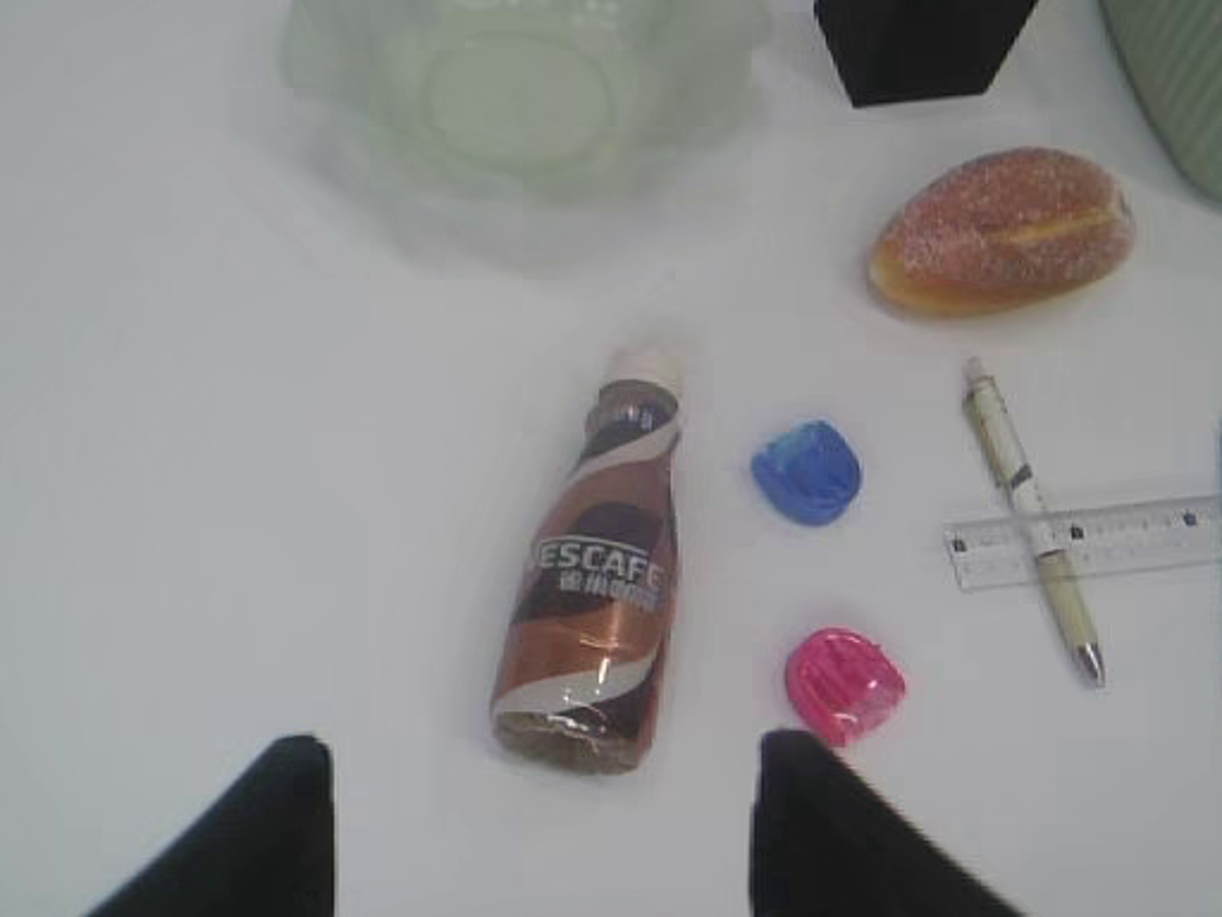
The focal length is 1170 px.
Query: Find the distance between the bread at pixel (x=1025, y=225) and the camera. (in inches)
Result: Maybe 19.1in.
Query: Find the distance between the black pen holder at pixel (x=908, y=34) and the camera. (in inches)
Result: Maybe 21.4in.
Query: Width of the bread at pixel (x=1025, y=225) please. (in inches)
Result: That'd be about 2.5in.
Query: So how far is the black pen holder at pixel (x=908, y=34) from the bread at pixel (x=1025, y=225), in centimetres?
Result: Close to 12.0cm.
